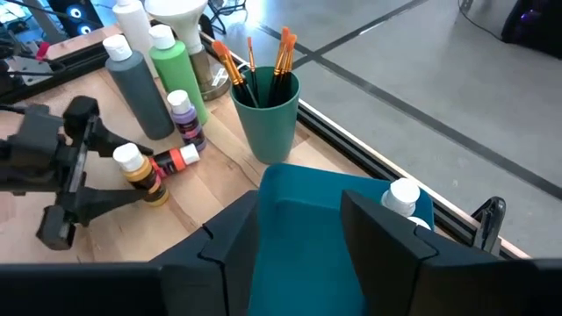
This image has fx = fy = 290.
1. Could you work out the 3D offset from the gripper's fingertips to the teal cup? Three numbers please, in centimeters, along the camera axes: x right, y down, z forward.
[-2.5, -6.5, 21.8]
